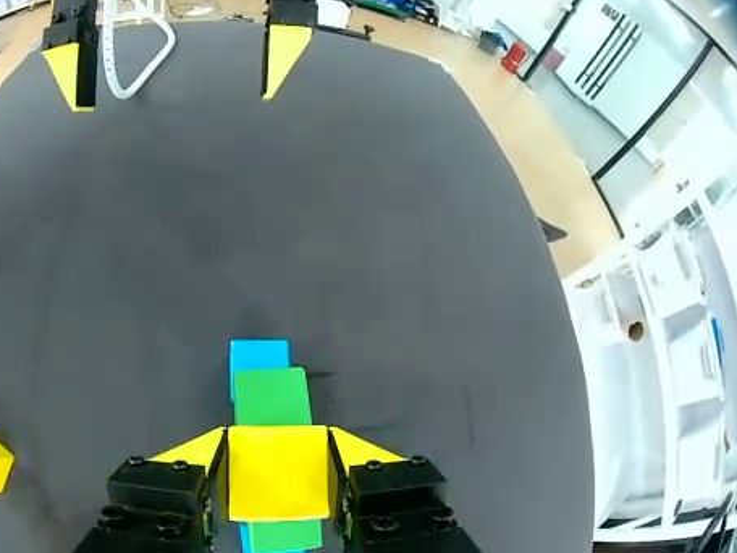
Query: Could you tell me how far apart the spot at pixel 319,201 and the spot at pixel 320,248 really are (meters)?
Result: 0.043 m.
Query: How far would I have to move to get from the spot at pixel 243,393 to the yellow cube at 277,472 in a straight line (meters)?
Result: 0.036 m.
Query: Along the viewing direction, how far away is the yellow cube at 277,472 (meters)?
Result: 0.101 m.
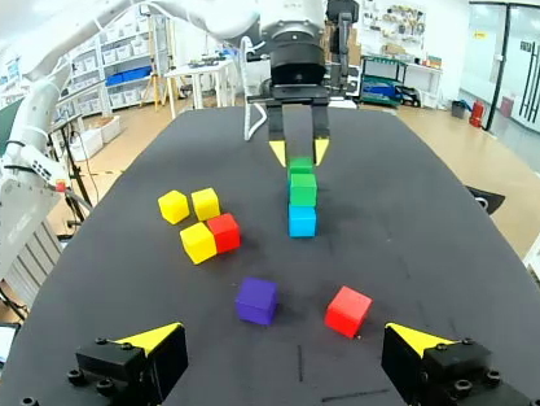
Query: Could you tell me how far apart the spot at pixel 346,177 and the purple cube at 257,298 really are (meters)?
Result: 0.288 m.
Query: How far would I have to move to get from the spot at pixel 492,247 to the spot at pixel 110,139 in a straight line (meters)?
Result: 3.739 m.
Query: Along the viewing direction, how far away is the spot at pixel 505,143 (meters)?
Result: 2.890 m.
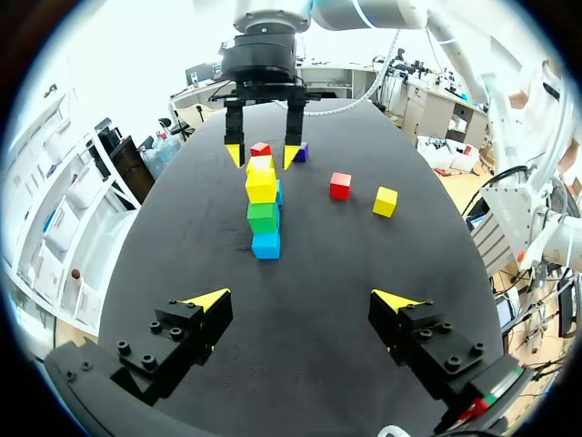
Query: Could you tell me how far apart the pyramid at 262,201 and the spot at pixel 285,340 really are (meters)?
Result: 0.163 m.
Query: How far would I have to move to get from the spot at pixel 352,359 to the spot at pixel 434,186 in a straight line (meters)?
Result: 0.351 m.
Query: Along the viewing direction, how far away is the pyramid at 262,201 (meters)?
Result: 0.224 m.
